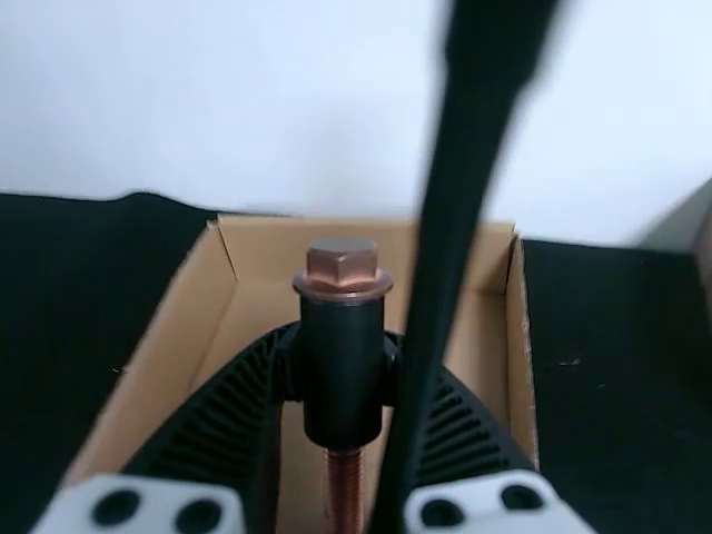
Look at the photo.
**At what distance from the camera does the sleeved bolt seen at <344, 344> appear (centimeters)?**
10.4 cm

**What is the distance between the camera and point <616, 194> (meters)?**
0.265 m

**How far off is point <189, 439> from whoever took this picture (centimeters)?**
8.6 cm

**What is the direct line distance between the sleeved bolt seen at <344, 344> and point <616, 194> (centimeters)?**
21.8 cm

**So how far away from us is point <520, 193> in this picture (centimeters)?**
27.9 cm

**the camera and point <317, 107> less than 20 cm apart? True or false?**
false

